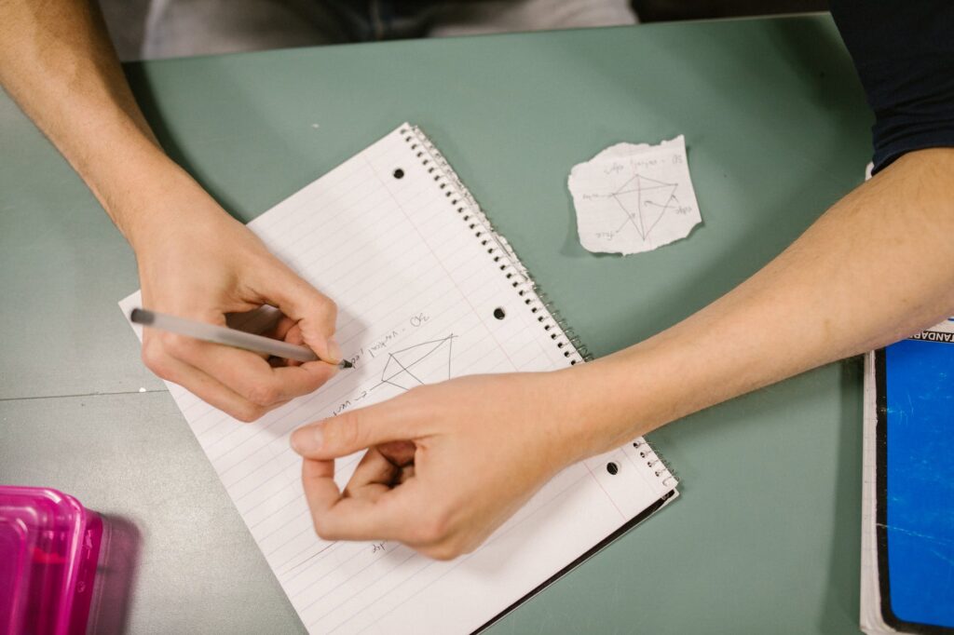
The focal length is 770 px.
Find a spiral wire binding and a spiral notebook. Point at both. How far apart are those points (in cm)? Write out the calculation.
Spiral wire binding: pixel (513, 270), depth ≈ 47.2 cm
Spiral notebook: pixel (399, 345), depth ≈ 46.1 cm
Offset in the image plane ≈ 8.3 cm
Depth offset = 47.2 − 46.1 = 1.1 cm
Distance = √(offset in the image plane² + depth offset²) = √(8.3² + 1.1²) = 8.4 cm
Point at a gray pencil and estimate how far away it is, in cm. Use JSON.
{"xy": [226, 335], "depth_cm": 38.9}
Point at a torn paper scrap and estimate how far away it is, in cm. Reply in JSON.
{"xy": [634, 197], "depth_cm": 49.6}
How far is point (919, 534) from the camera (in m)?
0.426
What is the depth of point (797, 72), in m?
0.519
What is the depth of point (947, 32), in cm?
40.3
